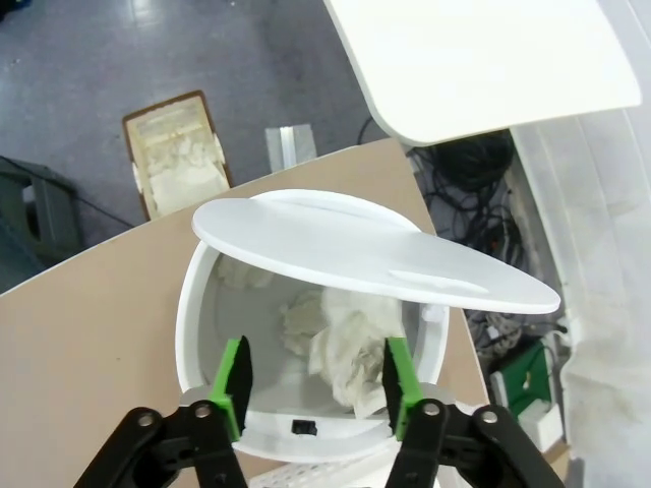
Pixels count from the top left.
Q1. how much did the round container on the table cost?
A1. there's no way to tell its price from the photo.

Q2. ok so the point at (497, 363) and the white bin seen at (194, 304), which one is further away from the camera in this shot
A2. point at (497, 363)

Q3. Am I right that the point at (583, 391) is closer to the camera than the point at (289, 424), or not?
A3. no

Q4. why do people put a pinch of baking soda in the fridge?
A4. it helps soak up bad smells.

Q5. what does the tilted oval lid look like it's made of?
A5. it looks like smooth white plastic.

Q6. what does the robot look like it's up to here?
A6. it seems to be reaching toward an open white bin, maybe to handle its lid or the crumpled stuff inside.

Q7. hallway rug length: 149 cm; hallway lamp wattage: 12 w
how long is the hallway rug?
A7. 149 cm

